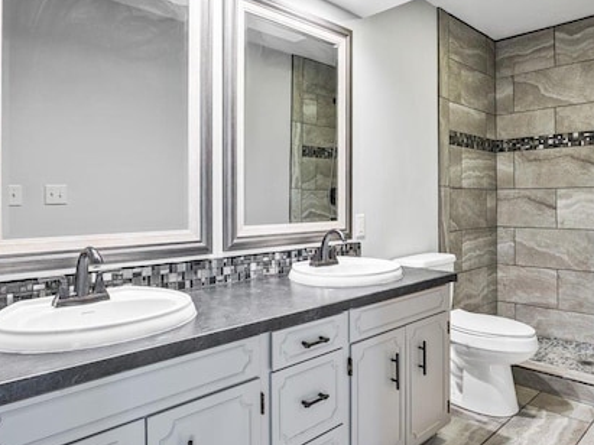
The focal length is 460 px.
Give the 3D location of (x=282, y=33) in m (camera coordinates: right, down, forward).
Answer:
(-0.07, -0.92, 2.17)

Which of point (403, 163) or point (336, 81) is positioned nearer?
point (336, 81)

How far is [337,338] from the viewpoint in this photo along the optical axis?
1710 mm

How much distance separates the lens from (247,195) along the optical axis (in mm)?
2072

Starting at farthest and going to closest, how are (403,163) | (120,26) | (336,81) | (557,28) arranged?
(557,28)
(403,163)
(336,81)
(120,26)

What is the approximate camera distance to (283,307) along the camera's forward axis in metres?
1.60

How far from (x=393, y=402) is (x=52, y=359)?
1380 mm

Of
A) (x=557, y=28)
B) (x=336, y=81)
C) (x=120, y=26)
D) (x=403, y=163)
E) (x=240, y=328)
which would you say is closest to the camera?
(x=240, y=328)

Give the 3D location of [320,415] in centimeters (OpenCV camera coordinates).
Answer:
(8, 68, 167)

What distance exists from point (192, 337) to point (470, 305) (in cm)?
271

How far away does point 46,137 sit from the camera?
153cm

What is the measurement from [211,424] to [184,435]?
9 centimetres

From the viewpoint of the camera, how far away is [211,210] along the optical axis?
1.92 metres

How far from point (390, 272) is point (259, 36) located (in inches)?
48.2

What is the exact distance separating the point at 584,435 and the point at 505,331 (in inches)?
24.4

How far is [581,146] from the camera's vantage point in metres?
3.31

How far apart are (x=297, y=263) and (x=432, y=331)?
709mm

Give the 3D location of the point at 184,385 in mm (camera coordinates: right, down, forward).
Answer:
(-302, 433, 1264)

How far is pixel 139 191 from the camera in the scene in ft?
5.70

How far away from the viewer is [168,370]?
123 centimetres

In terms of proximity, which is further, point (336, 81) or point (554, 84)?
point (554, 84)

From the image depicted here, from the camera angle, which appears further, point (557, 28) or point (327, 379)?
point (557, 28)

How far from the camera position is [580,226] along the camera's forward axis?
3.36 metres
